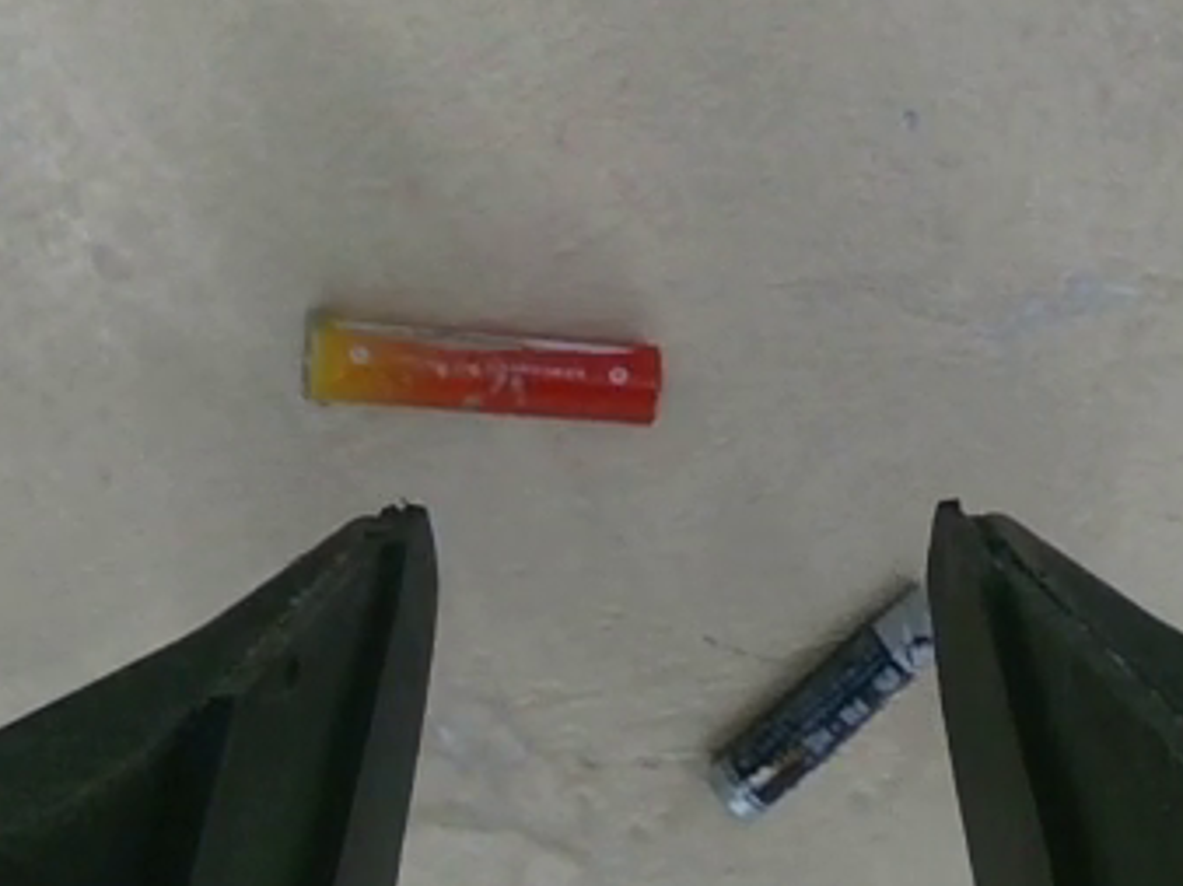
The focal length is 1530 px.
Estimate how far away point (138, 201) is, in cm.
17.2
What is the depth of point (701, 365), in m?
0.20
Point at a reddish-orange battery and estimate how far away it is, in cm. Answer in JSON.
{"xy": [372, 365], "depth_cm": 17.6}
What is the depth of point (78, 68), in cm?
16.5
